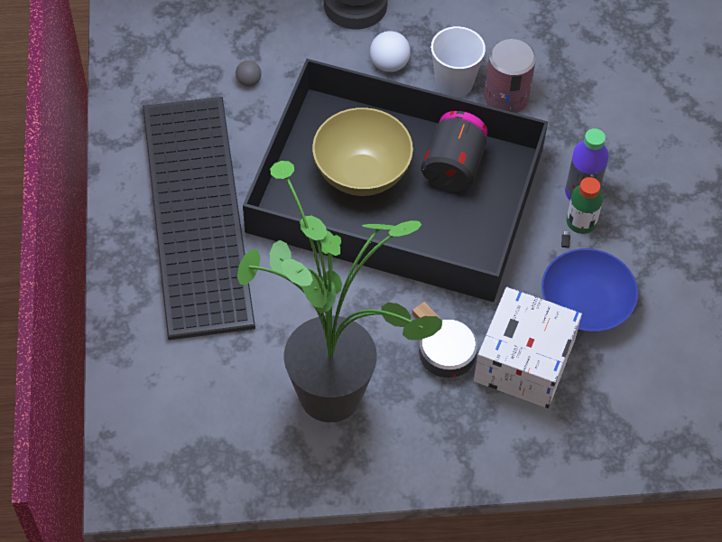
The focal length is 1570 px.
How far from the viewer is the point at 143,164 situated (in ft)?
8.188

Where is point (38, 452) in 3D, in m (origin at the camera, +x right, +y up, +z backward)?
(-0.443, -0.248, -2.155)

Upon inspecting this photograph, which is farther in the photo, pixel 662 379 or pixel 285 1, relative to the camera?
pixel 285 1

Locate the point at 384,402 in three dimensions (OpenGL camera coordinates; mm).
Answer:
(33, -191, -2281)

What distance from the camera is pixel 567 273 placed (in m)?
2.389

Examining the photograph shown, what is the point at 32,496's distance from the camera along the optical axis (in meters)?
2.079

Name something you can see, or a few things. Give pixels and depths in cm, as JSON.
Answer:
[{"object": "ball", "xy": [390, 51], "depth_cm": 255.0}, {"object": "bowl", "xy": [362, 151], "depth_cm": 250.7}]

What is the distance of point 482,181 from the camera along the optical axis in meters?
2.486

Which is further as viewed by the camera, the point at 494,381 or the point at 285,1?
the point at 285,1

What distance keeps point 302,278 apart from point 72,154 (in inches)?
37.31

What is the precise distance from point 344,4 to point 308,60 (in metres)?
0.169

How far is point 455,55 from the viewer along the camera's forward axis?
258.1cm

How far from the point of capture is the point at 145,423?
2.257 meters

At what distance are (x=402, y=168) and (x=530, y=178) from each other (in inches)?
7.99

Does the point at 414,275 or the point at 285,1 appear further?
the point at 285,1

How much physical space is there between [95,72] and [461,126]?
624 millimetres

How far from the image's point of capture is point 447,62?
258.9 centimetres

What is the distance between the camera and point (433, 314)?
234.2cm
